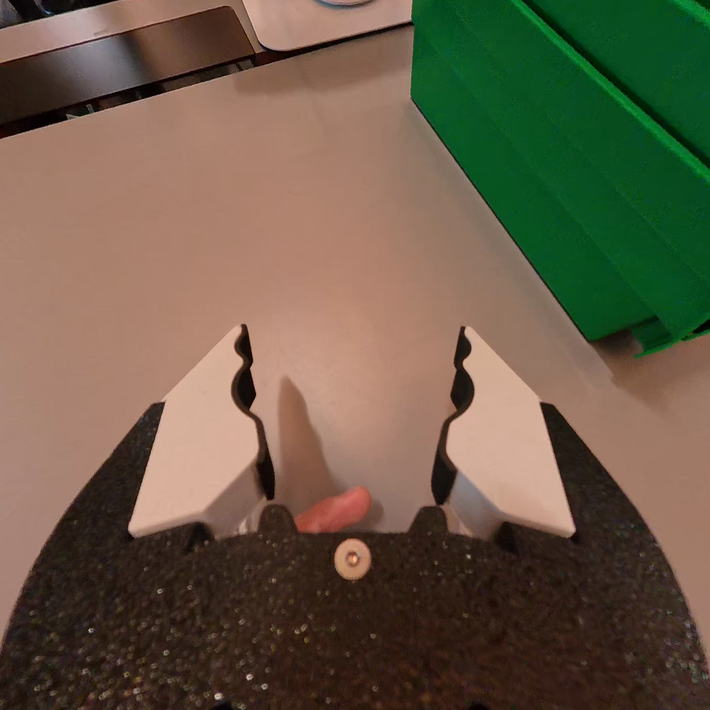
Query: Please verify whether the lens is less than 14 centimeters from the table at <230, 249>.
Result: Nope.
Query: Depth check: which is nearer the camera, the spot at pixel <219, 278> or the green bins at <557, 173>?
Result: green bins at <557, 173>
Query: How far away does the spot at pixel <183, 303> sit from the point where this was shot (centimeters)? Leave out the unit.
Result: 21.1
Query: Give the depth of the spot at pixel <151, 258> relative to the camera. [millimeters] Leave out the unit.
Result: 224
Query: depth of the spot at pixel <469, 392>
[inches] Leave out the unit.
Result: 3.7
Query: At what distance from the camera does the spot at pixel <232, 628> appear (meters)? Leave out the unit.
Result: 0.043
